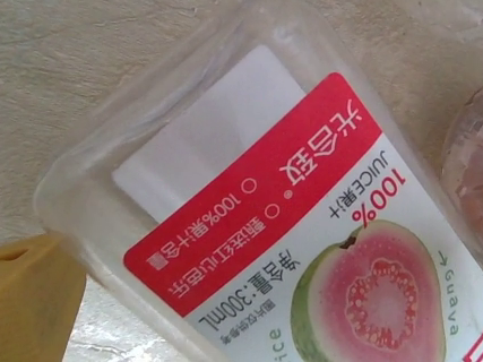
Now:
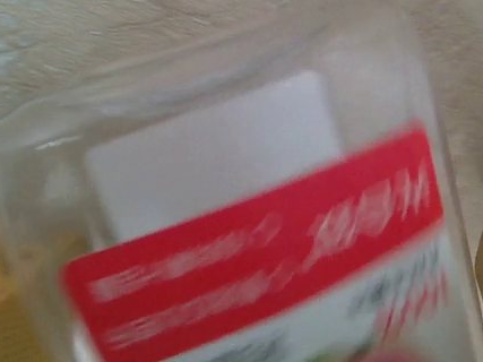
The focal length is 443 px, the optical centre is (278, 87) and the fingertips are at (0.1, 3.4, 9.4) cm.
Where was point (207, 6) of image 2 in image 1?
[191, 1]
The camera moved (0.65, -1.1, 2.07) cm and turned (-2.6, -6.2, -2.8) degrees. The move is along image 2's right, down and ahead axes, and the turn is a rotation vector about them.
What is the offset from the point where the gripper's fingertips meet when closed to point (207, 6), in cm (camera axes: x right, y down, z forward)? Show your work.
Match in image 1: (191, 1)
Lens distortion: small
With the camera's turn undone = (191, 1) rotated by (2.6, 6.2, 2.8) degrees = (244, -22)
Disparity in x = 244 - 207 = 37 px
Pixels from centre = 244 - 278 = -34 px
Depth = (focal length * move right - pixels from centre * move ahead) / disparity = (443 * 0.65 - (-34) * 2.07) / 37 = (287.95 - (-70.38)) / 37 = 358.33 / 37 = 9.7 cm
Right of the camera = (x - centre x) * depth / focal length = (207 - 278) * 9.7 / 443 = -1.6 cm
Down from the camera = (y - centre y) * depth / focal length = (6 - 87) * 9.7 / 443 = -1.8 cm
From the fingertips = (right, down, depth) - fingertips = (-1.6, -1.8, 9.7) - (0.1, 3.4, 9.4) = (-1.7, -5.2, 0.3) cm
Between the fingers? no
